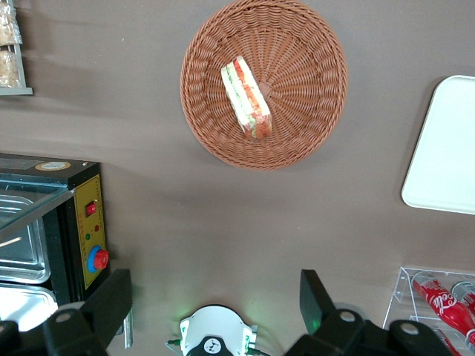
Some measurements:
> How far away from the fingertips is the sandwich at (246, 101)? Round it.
35 cm in a straight line.
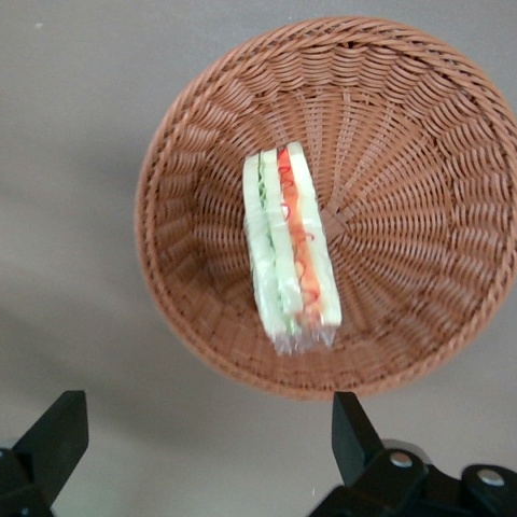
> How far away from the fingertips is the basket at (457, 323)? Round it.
25 cm in a straight line.
